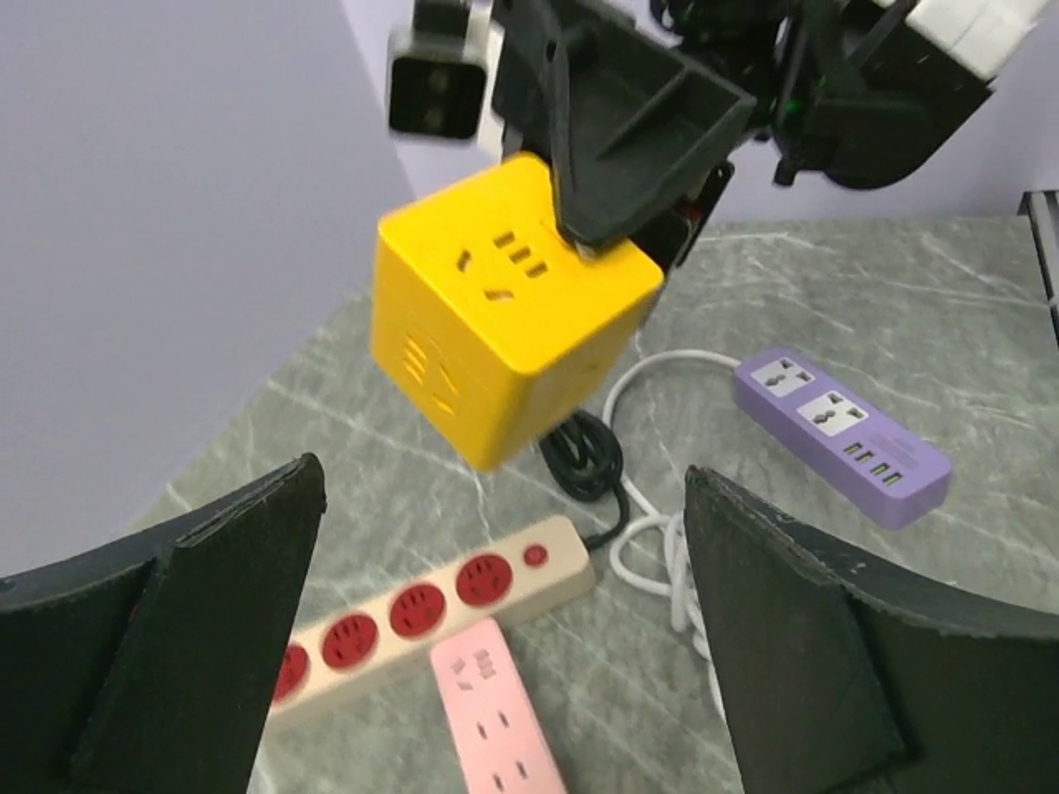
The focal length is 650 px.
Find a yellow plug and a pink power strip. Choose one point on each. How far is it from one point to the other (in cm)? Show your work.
Yellow plug: pixel (498, 330), depth: about 16.0 cm
Pink power strip: pixel (502, 745), depth: about 32.9 cm
Difference in the image plane: about 19.3 cm
Depth difference = 32.9 - 16.0 = 16.9 cm
Distance = sqrt(difference in the image plane^2 + depth difference^2) = sqrt(19.3^2 + 16.9^2) = 25.7 cm
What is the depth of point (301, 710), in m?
0.386
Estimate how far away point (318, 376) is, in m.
0.683
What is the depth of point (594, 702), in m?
0.366
